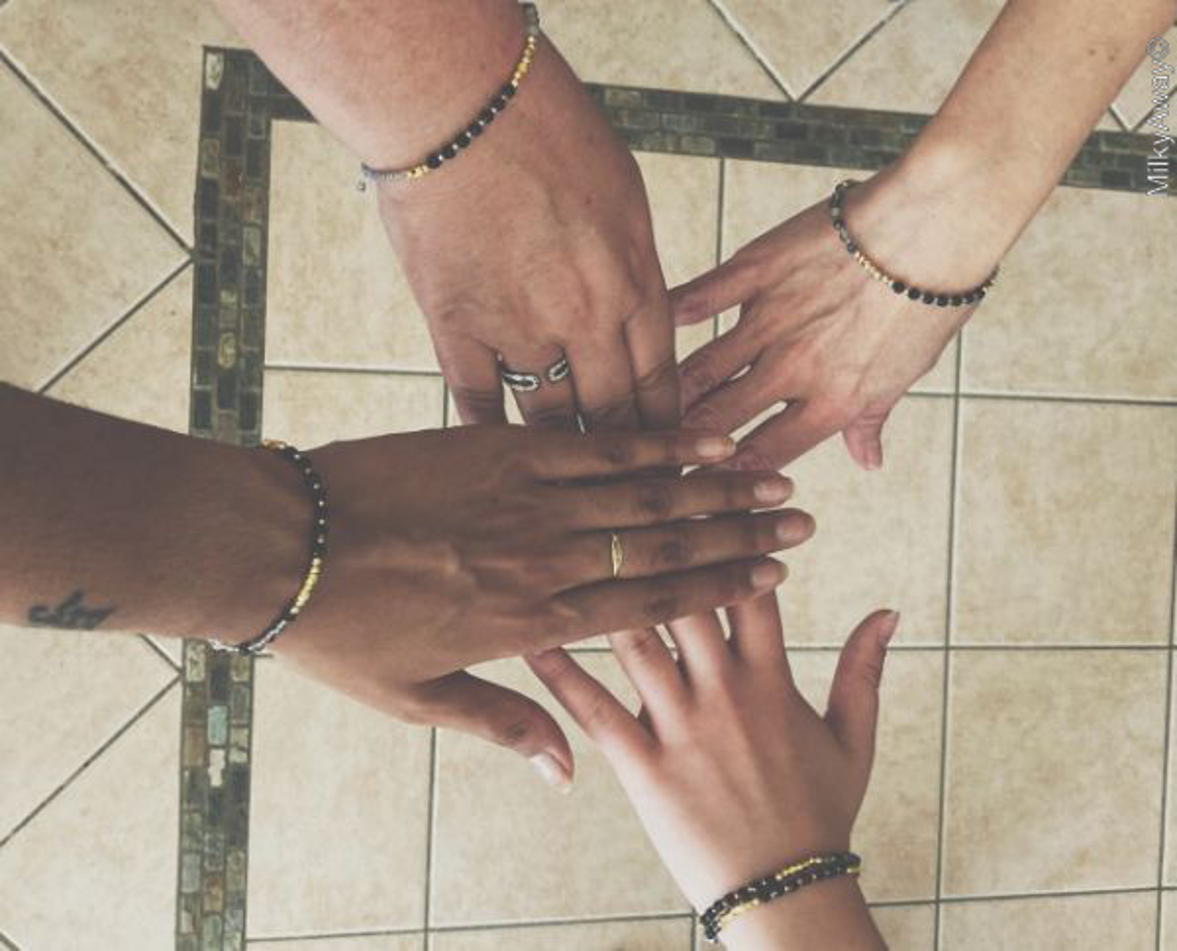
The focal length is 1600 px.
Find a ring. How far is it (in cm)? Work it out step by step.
Pixel: (532, 377)
Edges: (503, 379), (571, 371)
Size in the image = √((571 − 503)² + (379 − 371)²) = 68 px
Real size ≈ 2.3 cm
Depth = focal length × real size / size in the image = 1600 × 2.3 / 68 = 54.1 cm
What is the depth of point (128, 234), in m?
0.693
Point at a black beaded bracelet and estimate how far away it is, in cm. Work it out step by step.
Pixel: (314, 553)
Edges: (257, 653), (308, 457)
Size in the image = √((308 − 257)² + (653 − 457)²) = 203 px
Real size ≈ 5.7 cm
Depth = focal length × real size / size in the image = 1600 × 5.7 / 203 = 44.9 cm
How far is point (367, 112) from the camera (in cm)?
47.8
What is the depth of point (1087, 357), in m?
0.783
